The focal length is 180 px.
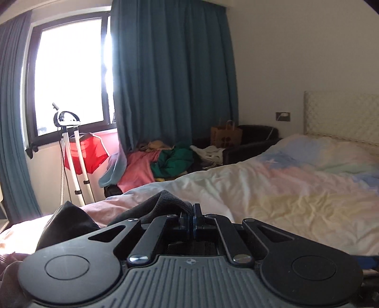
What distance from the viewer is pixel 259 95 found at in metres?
1.742

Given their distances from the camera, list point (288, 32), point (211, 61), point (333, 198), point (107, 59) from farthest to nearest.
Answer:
1. point (211, 61)
2. point (107, 59)
3. point (288, 32)
4. point (333, 198)

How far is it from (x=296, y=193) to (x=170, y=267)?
0.424m

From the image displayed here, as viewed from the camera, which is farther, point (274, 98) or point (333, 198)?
point (274, 98)

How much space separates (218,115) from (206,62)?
661mm

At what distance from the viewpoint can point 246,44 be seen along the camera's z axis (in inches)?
67.66

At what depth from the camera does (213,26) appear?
1797mm

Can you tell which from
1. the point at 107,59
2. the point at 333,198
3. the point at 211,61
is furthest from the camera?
the point at 211,61

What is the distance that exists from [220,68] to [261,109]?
738 millimetres

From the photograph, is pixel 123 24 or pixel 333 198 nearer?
pixel 333 198

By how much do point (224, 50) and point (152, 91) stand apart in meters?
1.165

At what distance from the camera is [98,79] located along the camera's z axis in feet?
5.023

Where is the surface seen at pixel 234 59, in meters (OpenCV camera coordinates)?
(0.572, -1.341, 1.973)

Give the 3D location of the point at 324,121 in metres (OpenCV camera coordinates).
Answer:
(0.965, -0.295, 0.976)

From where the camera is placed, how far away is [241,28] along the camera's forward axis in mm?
1694

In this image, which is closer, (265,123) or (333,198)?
(333,198)

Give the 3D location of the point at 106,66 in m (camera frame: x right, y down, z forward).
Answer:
(-0.892, -1.017, 1.520)

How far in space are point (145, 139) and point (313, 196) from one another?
1.484 meters

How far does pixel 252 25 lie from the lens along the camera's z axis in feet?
4.999

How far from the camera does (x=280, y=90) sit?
1.458m

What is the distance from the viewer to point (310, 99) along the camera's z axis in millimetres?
1052

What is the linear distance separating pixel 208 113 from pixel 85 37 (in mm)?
1712

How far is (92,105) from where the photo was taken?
1.562 m
